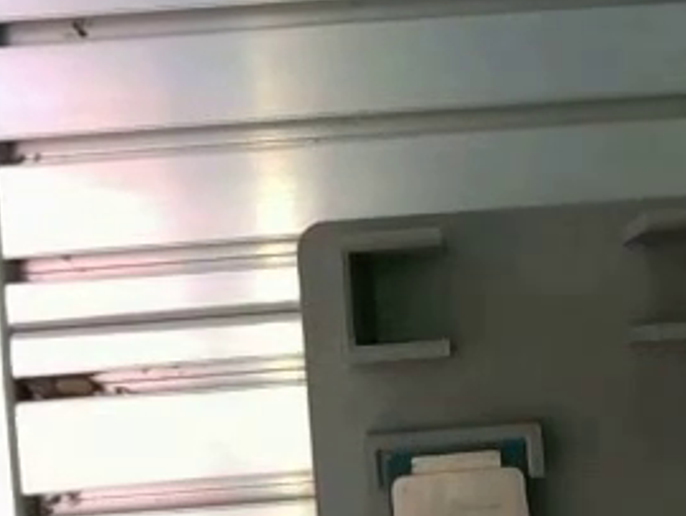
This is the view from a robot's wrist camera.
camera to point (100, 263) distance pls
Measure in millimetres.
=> 352 mm
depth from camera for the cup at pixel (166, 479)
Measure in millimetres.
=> This photo doesn't show any cup.
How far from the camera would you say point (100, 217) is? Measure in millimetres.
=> 351 mm
